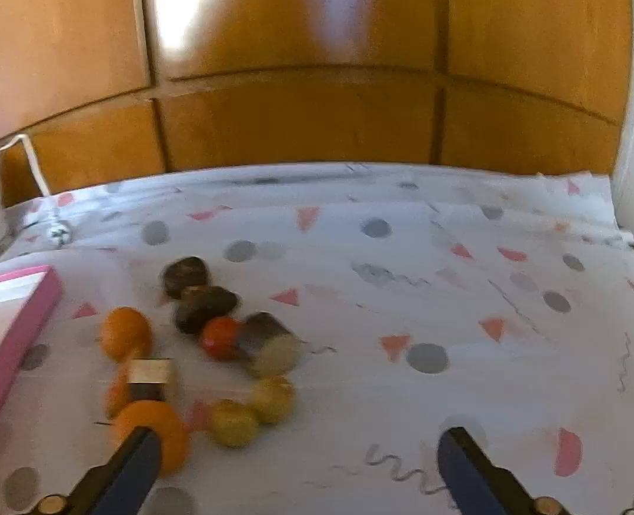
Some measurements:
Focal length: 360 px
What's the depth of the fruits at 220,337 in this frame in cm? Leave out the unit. 22.3
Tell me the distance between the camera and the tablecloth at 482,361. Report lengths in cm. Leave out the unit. 22.6
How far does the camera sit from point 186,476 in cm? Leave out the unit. 15.4
